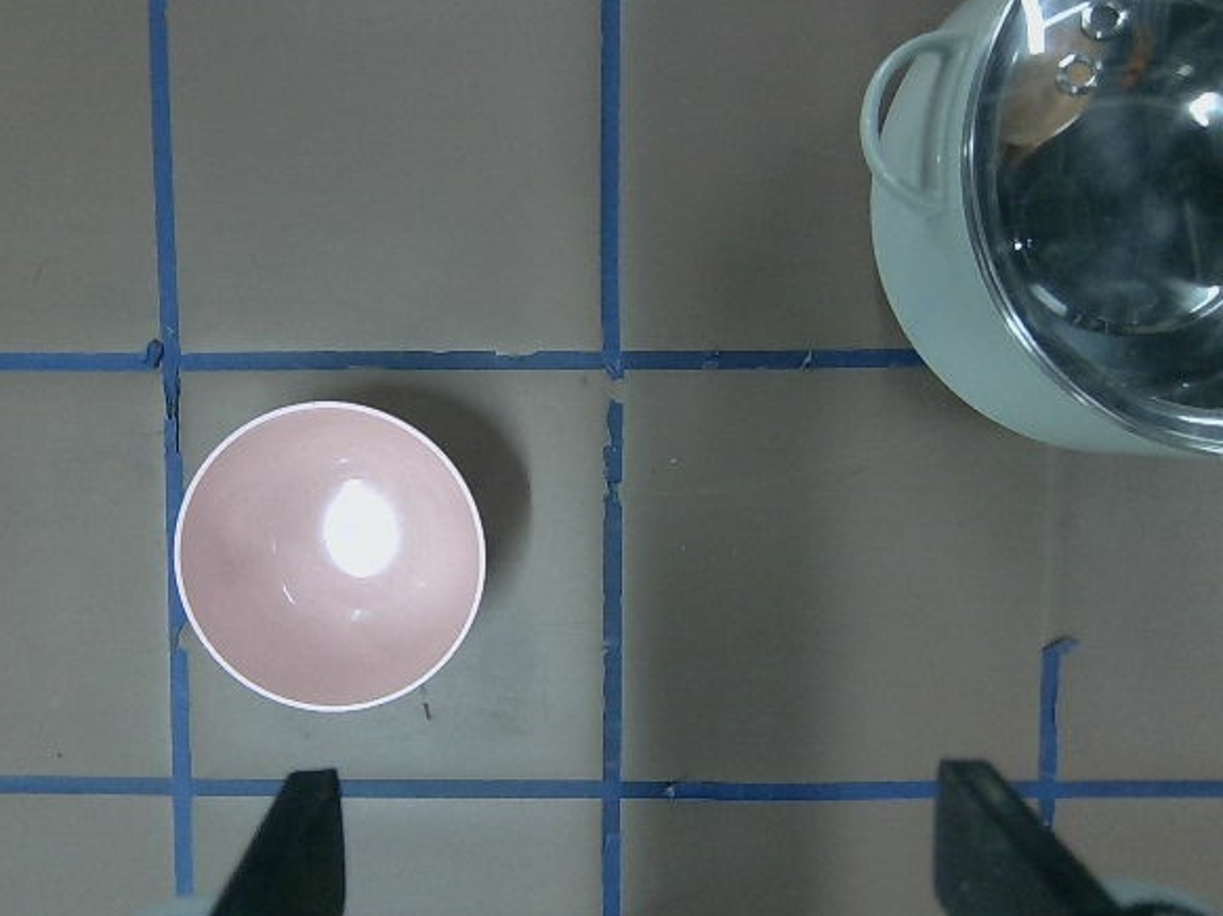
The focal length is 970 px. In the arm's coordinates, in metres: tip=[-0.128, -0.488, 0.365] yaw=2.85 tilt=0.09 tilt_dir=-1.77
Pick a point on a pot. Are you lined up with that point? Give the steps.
Pot: at (1043, 156)
Where the gripper would land: (591, 531)
Offset right in the picture ≈ 0.220 m
Offset up in the picture ≈ 0.183 m
Picture right, in the arm's axes = (cos(yaw), sin(yaw)) = (cos(2.85), sin(2.85)) = (-0.958, 0.287)
Picture up, in the arm's axes = (-sin(yaw), cos(yaw)) = (-0.287, -0.958)
Move = offset right × picture right + offset up × picture up = 0.220 × (-0.958, 0.287) + 0.183 × (-0.287, -0.958) = (-0.263, -0.112) m
Goal = tip + move = (-0.128, -0.488) + (-0.263, -0.112) = (-0.391, -0.600) m
Length of the move = √((-0.263)² + (-0.112)²) = 0.286 m
Lined up (within 0.02 m)? 0.286 ≥ 0.02, so no
